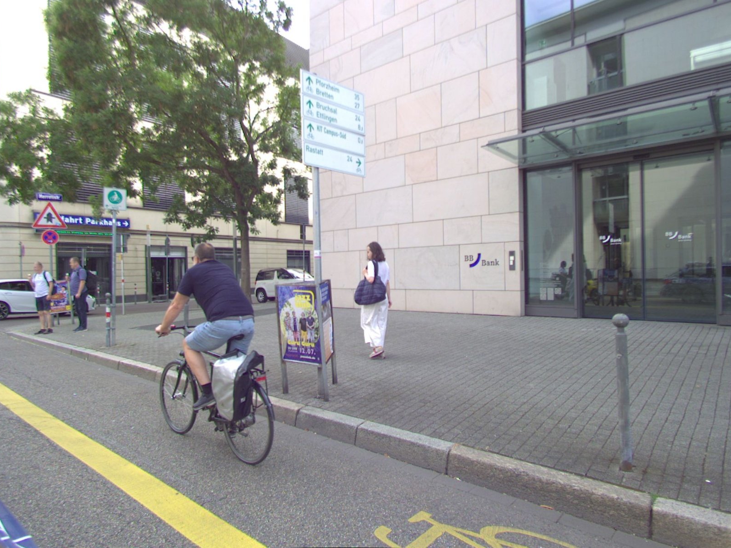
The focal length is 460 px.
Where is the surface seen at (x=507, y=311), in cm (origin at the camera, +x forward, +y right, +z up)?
(1077, 331, -85)

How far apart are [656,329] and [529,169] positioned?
168 inches

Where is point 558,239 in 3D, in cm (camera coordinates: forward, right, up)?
(2741, 1140, 199)

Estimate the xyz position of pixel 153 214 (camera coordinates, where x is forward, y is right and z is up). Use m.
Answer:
(28.18, -13.38, 3.66)

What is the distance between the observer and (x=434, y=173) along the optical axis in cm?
1190

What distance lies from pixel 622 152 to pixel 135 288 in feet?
79.0

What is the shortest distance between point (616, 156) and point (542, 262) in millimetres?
2551

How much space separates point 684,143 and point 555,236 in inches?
761

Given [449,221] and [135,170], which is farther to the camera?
[135,170]

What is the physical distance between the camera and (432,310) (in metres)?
12.0

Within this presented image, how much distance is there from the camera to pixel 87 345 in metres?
9.18

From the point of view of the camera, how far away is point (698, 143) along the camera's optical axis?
8738mm

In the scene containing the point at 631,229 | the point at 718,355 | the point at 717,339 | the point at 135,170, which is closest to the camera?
the point at 718,355

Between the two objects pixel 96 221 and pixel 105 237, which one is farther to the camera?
pixel 105 237

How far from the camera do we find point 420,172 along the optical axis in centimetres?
1216

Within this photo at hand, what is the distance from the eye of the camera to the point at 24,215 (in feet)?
73.6

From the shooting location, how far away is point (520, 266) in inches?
415

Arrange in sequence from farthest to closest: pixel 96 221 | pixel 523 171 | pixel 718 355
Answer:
pixel 96 221 → pixel 523 171 → pixel 718 355

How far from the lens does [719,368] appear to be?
5493mm

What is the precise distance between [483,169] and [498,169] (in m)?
0.36

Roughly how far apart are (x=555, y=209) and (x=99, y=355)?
25.7 metres

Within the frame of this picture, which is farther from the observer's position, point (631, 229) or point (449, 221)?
point (631, 229)

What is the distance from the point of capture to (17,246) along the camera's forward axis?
22.2 m
